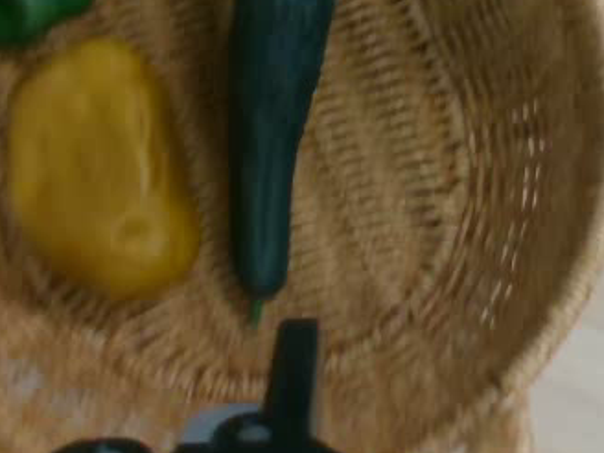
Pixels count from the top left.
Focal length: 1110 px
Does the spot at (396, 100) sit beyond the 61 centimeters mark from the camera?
No.
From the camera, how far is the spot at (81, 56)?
38.4 centimeters.
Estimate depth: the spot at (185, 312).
40.8 centimeters.
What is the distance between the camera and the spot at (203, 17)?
43.1 centimeters.
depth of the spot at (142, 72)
38.4 centimeters.
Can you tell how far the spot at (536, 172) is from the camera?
38.6 centimeters.
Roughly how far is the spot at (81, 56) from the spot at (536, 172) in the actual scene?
16.2 centimeters.
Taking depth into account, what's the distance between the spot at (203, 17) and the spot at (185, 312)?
11.4 centimeters.
